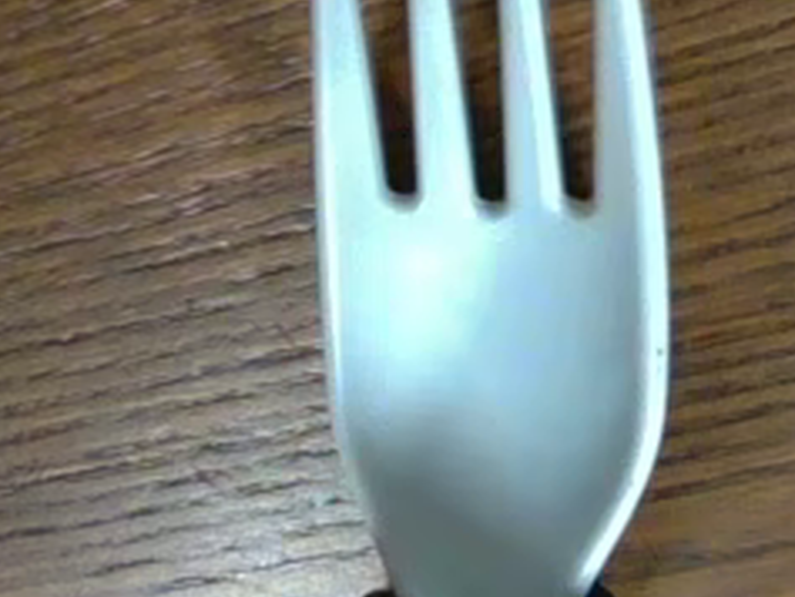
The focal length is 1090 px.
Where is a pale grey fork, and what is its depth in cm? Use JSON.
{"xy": [491, 296], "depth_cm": 8.2}
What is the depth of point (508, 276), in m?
0.081
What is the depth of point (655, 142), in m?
0.079
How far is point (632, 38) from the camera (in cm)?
7.7
